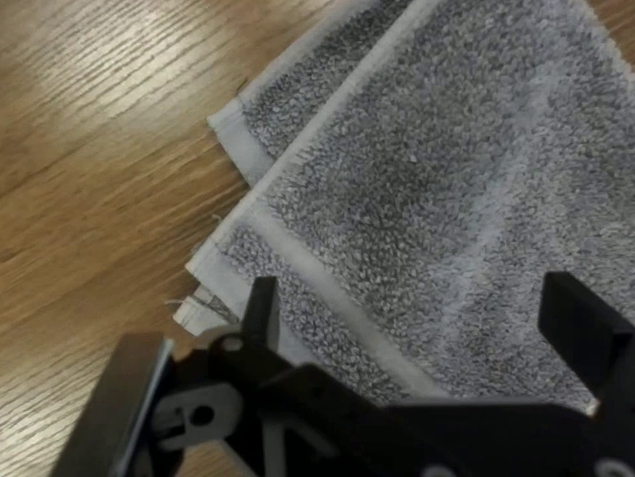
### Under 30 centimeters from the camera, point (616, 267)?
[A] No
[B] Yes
B

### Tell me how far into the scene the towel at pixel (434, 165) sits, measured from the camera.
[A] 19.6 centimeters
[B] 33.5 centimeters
A

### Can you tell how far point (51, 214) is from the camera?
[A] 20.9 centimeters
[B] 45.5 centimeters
A

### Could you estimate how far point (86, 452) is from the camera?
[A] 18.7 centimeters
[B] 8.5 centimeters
B

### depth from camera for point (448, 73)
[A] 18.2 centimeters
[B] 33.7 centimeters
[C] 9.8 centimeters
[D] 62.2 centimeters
A

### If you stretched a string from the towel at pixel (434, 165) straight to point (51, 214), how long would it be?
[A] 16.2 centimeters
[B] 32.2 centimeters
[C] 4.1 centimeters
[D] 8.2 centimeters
A

